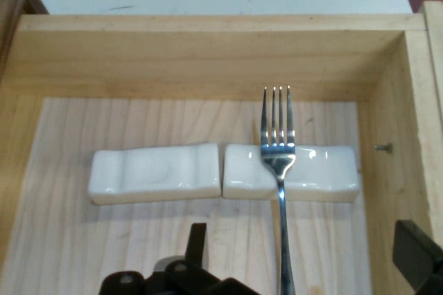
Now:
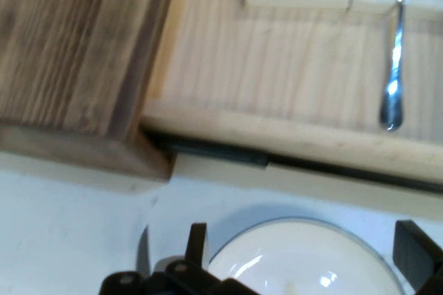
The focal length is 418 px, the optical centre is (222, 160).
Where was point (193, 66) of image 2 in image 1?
out of view
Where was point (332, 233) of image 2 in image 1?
out of view
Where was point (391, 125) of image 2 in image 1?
out of view
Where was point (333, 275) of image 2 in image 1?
out of view
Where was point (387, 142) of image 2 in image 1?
out of view
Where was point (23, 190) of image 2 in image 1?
out of view
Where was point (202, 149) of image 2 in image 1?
out of view
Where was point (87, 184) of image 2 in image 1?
out of view
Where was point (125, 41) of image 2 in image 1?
out of view
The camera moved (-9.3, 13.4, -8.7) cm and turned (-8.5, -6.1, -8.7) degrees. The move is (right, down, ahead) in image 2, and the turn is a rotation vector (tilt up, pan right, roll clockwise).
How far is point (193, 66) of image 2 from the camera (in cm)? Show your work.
Same point in image 1: out of view, so can't triangulate
Estimated depth ≈ 43.7 cm
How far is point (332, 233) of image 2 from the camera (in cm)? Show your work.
Same point in image 1: out of view, so can't triangulate
Estimated depth ≈ 37.5 cm
